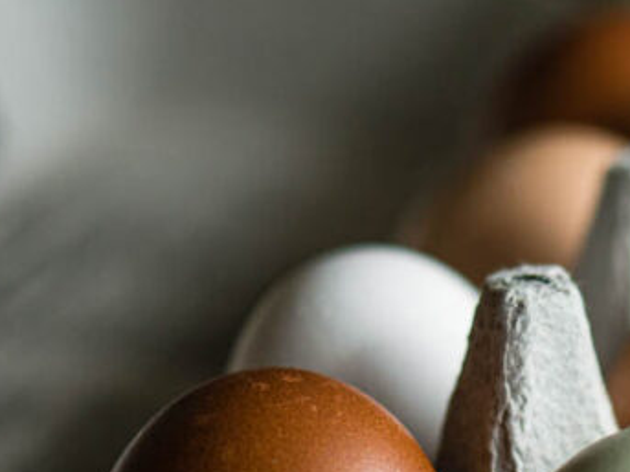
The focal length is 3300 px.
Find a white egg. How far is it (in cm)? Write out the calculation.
Position in the image: (368, 329)
Endpoints: (256, 307), (463, 348)
Size in pixels = sqrt((463 - 256)^2 + (348 - 307)^2) = 211 px
Real size ≈ 3.0 cm
Distance = focal length * real size / size in pixels = 3300 * 3.0 / 211 = 46.9 cm
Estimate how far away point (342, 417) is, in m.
0.431
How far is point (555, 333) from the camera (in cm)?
44.2
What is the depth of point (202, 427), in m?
0.426
